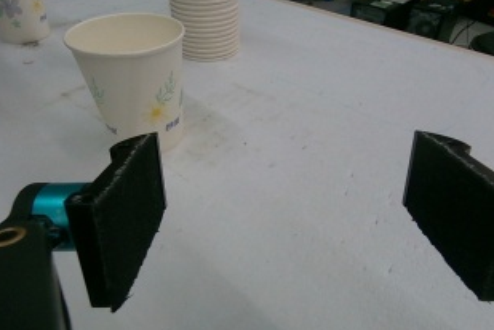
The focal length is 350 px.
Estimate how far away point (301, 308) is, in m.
0.168
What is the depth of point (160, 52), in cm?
20.0
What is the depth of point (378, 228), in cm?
20.6
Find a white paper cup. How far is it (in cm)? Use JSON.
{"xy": [112, 36], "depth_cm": 23.6}
